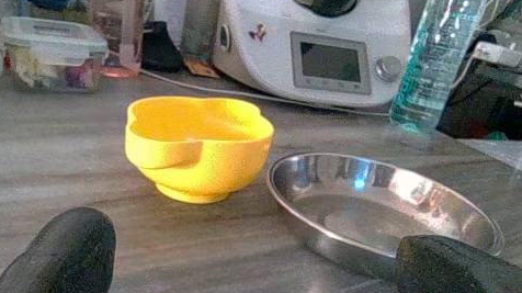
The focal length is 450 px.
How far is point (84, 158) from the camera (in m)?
0.368
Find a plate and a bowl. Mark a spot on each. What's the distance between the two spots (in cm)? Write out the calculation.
Plate: pixel (379, 210), depth ≈ 34.9 cm
Bowl: pixel (195, 146), depth ≈ 27.7 cm
Difference in the image plane ≈ 14.5 cm
Depth difference = 34.9 - 27.7 = 7.2 cm
Straight-line distance = sqrt(difference in the image plane^2 + depth difference^2) = sqrt(14.5^2 + 7.2^2) = 16.2 cm
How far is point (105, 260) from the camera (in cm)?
9.8
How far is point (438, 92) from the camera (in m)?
0.615
